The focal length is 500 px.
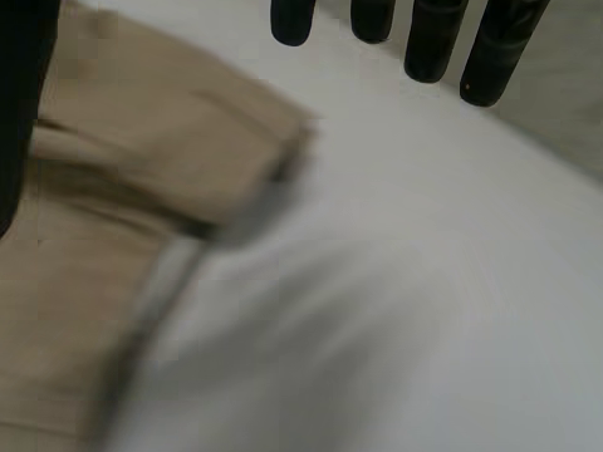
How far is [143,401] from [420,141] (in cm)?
41.2

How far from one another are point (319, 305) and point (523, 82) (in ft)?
1.606

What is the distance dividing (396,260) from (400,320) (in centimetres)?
5.8

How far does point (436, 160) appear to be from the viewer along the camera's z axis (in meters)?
0.536

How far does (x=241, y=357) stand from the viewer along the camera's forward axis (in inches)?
11.83

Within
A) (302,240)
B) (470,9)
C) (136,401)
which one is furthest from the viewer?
(470,9)

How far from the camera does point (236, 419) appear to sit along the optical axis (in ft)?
0.897

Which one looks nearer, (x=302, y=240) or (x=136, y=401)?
(x=136, y=401)

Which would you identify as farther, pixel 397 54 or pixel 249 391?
pixel 397 54

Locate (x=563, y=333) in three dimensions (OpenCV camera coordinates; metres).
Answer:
(0.209, 0.086, 0.407)

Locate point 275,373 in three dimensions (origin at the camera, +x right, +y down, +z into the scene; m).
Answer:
(-0.016, 0.089, 0.300)

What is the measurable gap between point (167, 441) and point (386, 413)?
0.133 m

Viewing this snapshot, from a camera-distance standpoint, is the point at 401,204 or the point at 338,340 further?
the point at 401,204

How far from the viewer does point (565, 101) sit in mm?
639

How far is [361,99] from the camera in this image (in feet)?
1.962

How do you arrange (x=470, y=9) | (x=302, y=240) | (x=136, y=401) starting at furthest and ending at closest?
(x=470, y=9)
(x=302, y=240)
(x=136, y=401)

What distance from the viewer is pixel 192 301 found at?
1.036 feet

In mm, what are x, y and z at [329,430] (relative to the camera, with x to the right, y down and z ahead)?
(16, 118, 288)

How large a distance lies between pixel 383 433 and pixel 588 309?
0.250 meters

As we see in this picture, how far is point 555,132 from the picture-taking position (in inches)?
25.84

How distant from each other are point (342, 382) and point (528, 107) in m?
0.517

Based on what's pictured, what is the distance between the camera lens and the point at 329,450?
281mm

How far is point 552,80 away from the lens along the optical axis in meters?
0.641
